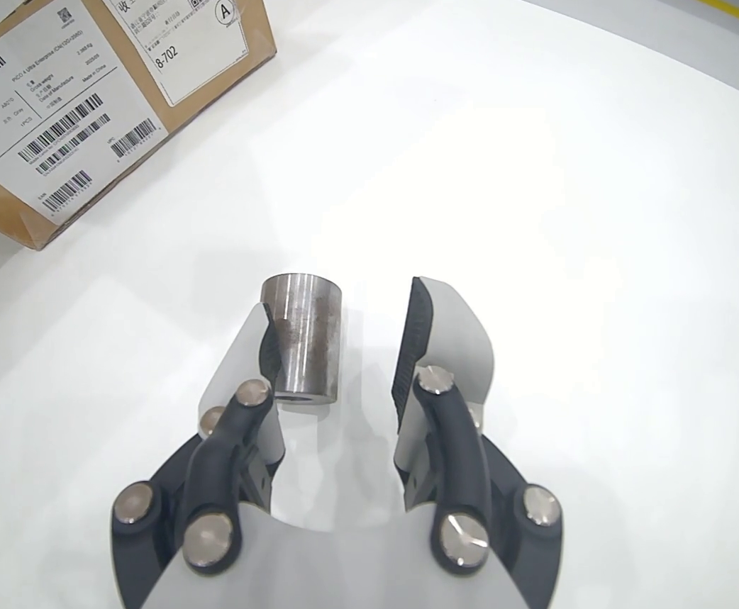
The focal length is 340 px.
Q1. Guess how far the surface at x=202, y=271 is from the lens.
A1. About 7.5 in.

Q2. Given the surface at x=626, y=181 and the surface at x=320, y=69, return the one farther from the camera.
A2. Farther: the surface at x=320, y=69

Q3. What's the distance from my viewpoint to the surface at x=106, y=208?
A3. It's 8.6 in away.

Q4. The surface at x=435, y=512 and the surface at x=91, y=351: which of them is farther from the lens?
A4. The surface at x=91, y=351 is further.

Q5. depth of the surface at x=181, y=349
A5. Looks like 6.9 in.

